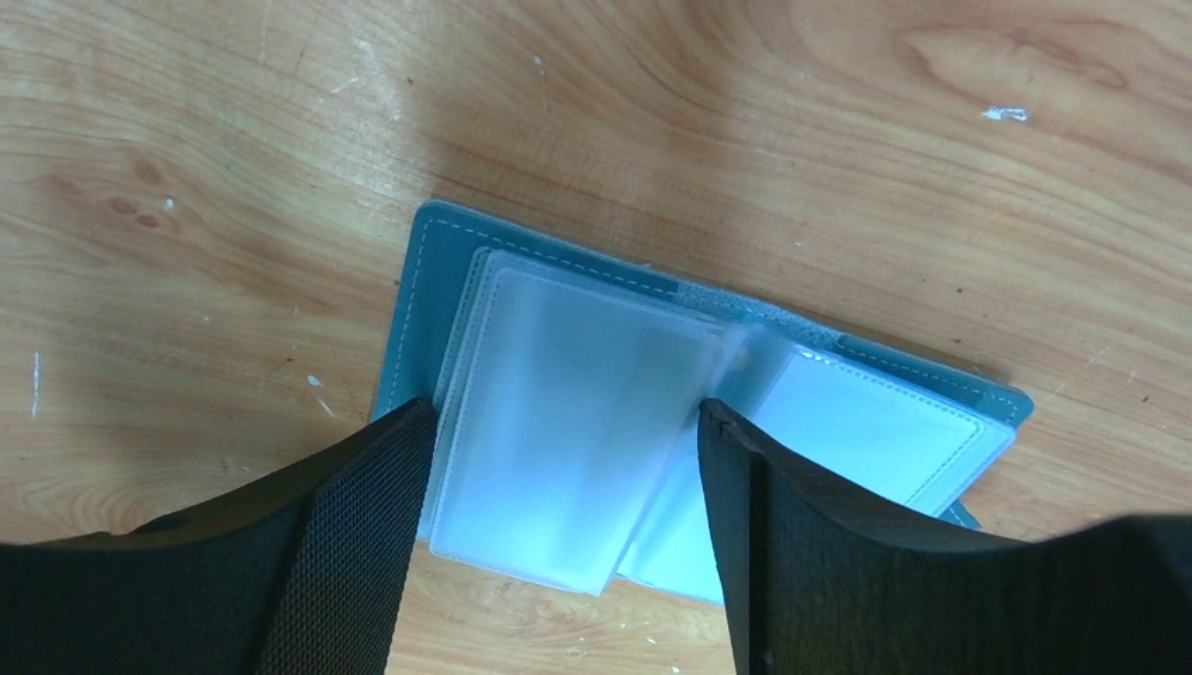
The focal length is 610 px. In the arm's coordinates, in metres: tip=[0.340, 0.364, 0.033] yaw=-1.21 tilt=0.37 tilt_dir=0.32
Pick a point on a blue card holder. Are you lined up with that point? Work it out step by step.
Blue card holder: at (896, 418)
Spot straight below the gripper: (566, 411)
Gap right in the image ≈ 0.083 m
Gap up in the image ≈ -0.002 m
Image right, in the arm's axes = (cos(yaw), sin(yaw)) = (cos(-1.21), sin(-1.21)) = (0.353, -0.936)
Image up, in the arm's axes = (-sin(yaw), cos(yaw)) = (0.936, 0.353)
Move = gap right × image right + gap up × image up = 0.083 × (0.353, -0.936) + (-0.002) × (0.936, 0.353) = (0.027, -0.078) m
New position = tip + move = (0.340, 0.364) + (0.027, -0.078) = (0.367, 0.286) m
Distance to move = √(0.027² + (-0.078)²) = 0.083 m
Lined up (within 0.02 m)? 0.083 ≥ 0.02, so no
